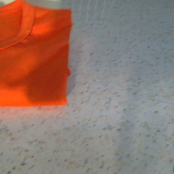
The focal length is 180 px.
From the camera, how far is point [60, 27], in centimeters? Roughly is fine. 24 centimeters
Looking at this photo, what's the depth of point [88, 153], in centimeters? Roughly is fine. 16 centimeters
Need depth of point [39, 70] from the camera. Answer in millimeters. 192 millimeters
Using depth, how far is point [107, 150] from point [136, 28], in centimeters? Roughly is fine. 23 centimeters
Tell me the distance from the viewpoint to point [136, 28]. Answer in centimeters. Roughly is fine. 31 centimeters
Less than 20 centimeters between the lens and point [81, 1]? No
